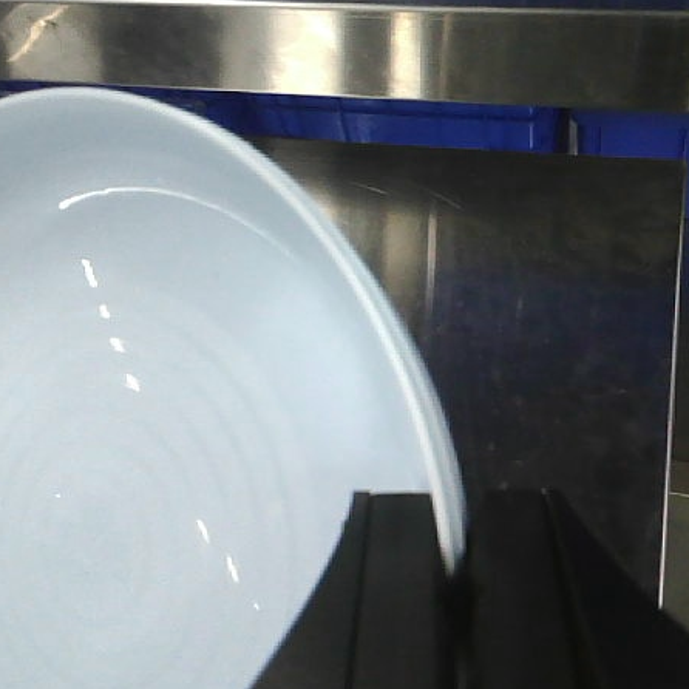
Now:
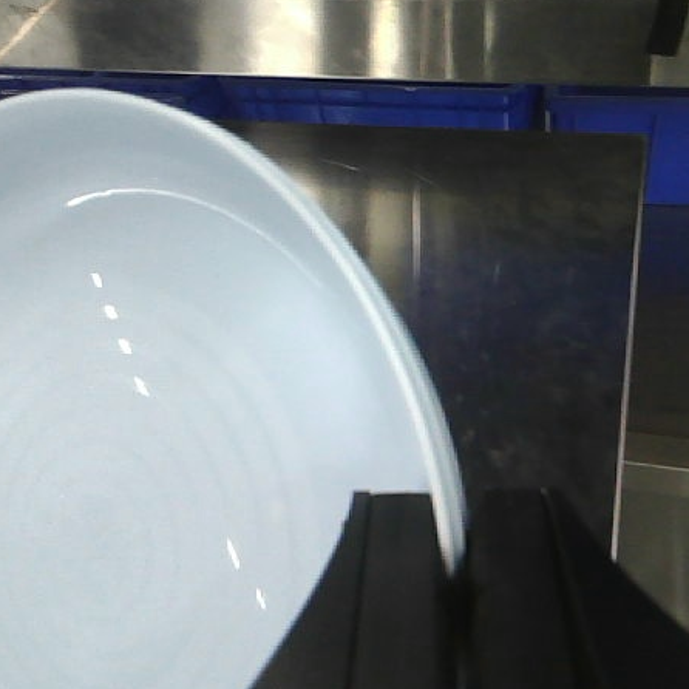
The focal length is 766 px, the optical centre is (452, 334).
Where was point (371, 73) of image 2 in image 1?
[396, 92]
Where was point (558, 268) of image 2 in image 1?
[594, 304]
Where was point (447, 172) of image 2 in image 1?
[475, 196]
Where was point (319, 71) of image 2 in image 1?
[342, 89]
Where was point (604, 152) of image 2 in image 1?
[641, 178]
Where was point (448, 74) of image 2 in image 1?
[477, 96]
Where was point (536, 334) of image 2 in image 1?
[572, 377]
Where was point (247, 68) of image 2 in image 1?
[271, 86]
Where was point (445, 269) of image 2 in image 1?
[474, 303]
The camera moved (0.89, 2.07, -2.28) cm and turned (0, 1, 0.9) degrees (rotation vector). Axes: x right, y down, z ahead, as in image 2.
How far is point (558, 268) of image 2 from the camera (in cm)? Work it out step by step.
Match in image 1: (594, 304)
Lens distortion: small
Without the rotation = (594, 304) rotated by (0, -1, -0.9) degrees = (580, 302)
Parallax in y = 302 - 268 = 34 px
Pixels from centre = 302 - 334 = -32 px
Depth = (focal length * move down - pixels from centre * move ahead) / parallax = (766 * 2.07 - (-32) * (-2.28)) / 34 = (1585.62 - 72.96) / 34 = 1512.66 / 34 = 44.5 cm
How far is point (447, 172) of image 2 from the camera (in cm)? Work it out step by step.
Match in image 1: (475, 196)
Lens distortion: small
Without the rotation = (475, 196) rotated by (0, -1, -0.9) degrees = (459, 196)
Parallax in y = 196 - 172 = 24 px
Pixels from centre = 196 - 334 = -138 px
Depth = (focal length * move down - pixels from centre * move ahead) / parallax = (766 * 2.07 - (-138) * (-2.28)) / 24 = (1585.62 - 314.64) / 24 = 1270.98 / 24 = 53.0 cm
